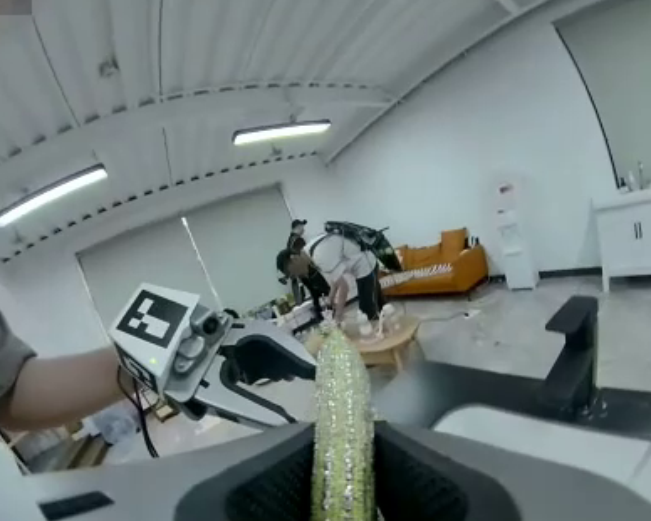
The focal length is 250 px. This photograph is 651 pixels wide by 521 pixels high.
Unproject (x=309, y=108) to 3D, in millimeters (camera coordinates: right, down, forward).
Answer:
(-235, -2029, 3215)

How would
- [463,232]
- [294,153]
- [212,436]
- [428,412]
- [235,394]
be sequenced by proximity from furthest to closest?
[294,153] → [463,232] → [212,436] → [428,412] → [235,394]

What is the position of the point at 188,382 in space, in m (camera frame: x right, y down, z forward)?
(-0.129, 0.109, 0.205)

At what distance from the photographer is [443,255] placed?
10.776 ft

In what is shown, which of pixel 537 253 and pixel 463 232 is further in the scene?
pixel 463 232

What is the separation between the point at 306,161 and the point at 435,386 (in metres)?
4.934

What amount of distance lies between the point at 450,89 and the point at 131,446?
227.23 inches

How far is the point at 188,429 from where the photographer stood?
2.260 m

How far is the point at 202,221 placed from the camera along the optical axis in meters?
4.176

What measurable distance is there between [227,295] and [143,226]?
178.6 centimetres

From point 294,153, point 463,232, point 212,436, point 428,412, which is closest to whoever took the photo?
point 428,412

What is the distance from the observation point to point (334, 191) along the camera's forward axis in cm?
505.0

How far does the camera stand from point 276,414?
7.76 inches

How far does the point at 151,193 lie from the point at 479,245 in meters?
4.798

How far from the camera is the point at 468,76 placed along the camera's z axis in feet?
7.892

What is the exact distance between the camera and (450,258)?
3126 millimetres

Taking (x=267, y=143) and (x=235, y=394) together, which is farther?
(x=267, y=143)

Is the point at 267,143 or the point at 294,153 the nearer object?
the point at 267,143

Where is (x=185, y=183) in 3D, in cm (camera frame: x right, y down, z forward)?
(-225.8, -128.6, 390.0)

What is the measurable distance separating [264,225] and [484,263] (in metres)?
3.618

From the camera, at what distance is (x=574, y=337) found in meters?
0.243

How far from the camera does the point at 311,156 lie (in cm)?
491.8

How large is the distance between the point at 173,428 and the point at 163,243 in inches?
110.04
